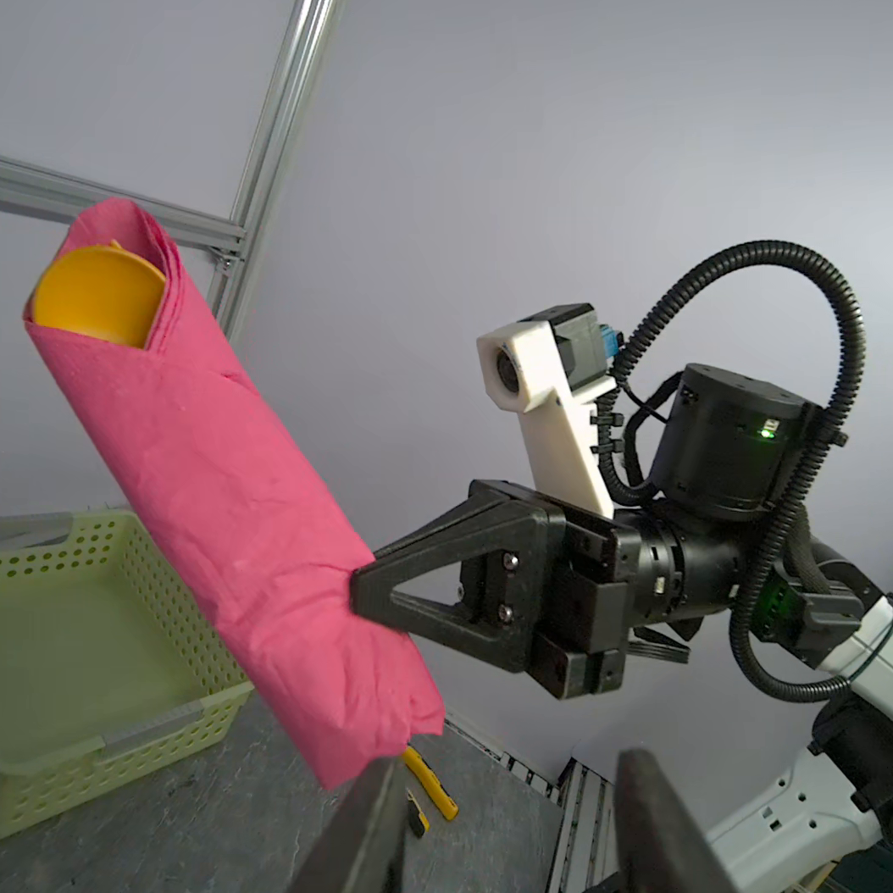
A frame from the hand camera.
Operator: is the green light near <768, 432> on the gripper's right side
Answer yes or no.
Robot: Yes
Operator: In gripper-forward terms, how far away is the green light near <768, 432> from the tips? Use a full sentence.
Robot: Projected onto the approach axis, the distance from the fingertips to the green light near <768, 432> comes to 17.3 cm.
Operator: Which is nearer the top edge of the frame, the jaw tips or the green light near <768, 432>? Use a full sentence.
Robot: The green light near <768, 432> is nearer the top of the frame than the jaw tips.
